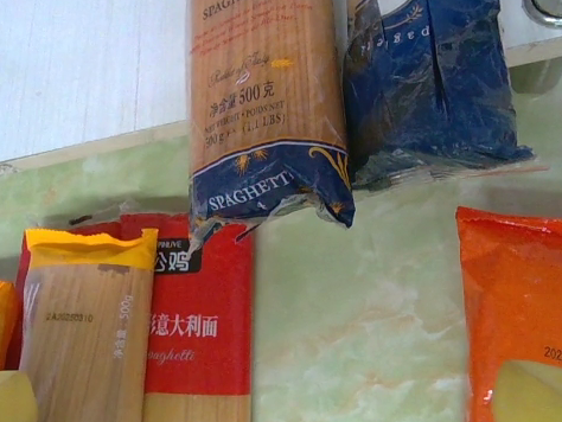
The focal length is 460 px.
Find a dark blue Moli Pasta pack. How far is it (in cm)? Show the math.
Position in the image: (426, 77)
Edge pixels: (345, 59), (498, 32)
Apparent span = sqrt((498 - 345)^2 + (59 - 32)^2) = 155 px
Real span ≈ 5.9 cm
Depth = focal length * real span / apparent span = 460 * 5.9 / 155 = 17.5 cm
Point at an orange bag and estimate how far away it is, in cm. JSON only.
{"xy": [548, 281], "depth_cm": 18.9}
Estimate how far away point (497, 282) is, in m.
0.199
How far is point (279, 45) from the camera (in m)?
0.199
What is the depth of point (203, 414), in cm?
24.2
